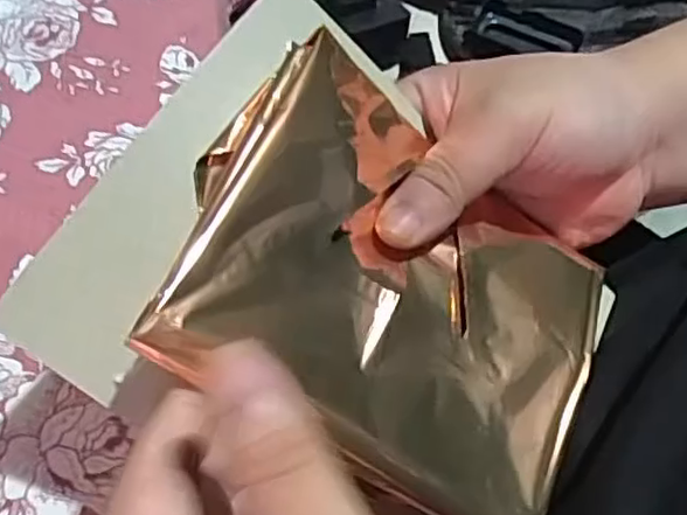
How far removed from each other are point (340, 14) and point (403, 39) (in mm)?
74

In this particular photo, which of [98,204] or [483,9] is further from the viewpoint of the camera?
[483,9]

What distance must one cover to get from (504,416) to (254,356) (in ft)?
0.398

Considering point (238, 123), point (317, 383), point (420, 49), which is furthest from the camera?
point (420, 49)

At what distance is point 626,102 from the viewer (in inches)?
11.76

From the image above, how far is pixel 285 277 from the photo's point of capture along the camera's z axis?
23.8 cm

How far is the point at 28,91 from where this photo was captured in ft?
1.155

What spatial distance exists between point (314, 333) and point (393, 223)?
0.056 meters

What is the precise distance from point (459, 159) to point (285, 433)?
0.458 ft

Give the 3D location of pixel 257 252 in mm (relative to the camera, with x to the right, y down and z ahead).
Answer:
(-27, -1, 233)

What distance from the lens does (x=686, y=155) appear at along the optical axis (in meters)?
0.321

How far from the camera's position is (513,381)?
273 millimetres

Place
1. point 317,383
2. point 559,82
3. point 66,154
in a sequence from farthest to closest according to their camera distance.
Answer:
point 66,154 > point 559,82 > point 317,383

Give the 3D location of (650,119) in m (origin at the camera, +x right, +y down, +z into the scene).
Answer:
(0.122, -0.055, 0.306)

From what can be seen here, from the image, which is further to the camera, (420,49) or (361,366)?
(420,49)

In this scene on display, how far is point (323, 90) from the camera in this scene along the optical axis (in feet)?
0.843

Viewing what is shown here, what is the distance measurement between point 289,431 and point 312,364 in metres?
0.065

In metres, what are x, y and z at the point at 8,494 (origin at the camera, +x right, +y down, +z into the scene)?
(-0.130, 0.092, 0.287)

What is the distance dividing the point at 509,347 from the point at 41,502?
0.189 metres

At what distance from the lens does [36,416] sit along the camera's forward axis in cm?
29.8

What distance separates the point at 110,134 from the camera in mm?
345

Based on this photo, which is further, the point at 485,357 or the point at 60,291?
the point at 485,357

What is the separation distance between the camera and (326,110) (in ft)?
0.844
